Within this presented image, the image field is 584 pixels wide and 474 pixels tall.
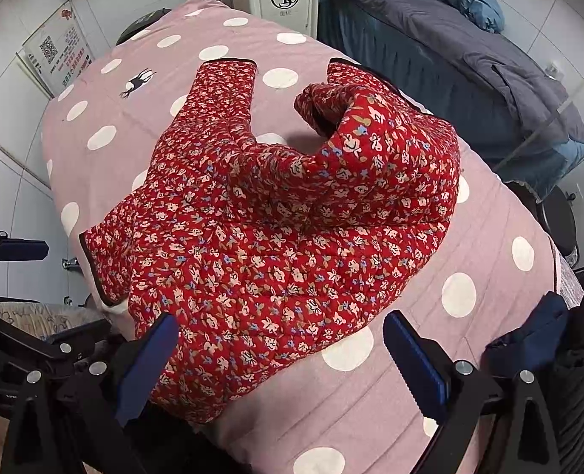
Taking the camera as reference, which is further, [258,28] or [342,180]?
[258,28]

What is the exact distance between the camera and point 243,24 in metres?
0.503

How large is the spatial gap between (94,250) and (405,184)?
1.207 ft

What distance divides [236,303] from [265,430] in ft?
0.595

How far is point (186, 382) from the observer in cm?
18.6

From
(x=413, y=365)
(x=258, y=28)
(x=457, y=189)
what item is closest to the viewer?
(x=413, y=365)

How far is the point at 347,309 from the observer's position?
228 millimetres

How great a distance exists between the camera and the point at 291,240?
0.773 feet

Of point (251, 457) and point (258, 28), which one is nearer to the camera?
point (251, 457)

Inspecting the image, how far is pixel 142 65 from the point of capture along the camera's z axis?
1.502 feet

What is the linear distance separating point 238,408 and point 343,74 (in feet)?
1.574

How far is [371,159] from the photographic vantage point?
15.6cm

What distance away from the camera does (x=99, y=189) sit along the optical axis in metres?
0.342

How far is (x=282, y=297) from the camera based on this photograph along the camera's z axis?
0.727 ft

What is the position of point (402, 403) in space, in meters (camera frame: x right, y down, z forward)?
(0.145, 0.212, 0.263)

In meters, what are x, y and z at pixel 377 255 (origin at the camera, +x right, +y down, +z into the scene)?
(0.076, 0.016, 0.224)

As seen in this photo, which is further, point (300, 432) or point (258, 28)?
point (258, 28)

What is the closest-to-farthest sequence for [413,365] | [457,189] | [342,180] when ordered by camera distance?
1. [413,365]
2. [342,180]
3. [457,189]

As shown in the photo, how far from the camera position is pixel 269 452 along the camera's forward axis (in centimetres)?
24.2

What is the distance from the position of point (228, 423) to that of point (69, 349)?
9.31 inches

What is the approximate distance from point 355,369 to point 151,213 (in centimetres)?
29.5

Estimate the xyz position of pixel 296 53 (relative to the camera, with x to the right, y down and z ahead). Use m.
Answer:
(0.015, -0.386, 0.452)

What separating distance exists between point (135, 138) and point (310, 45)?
41.6 cm
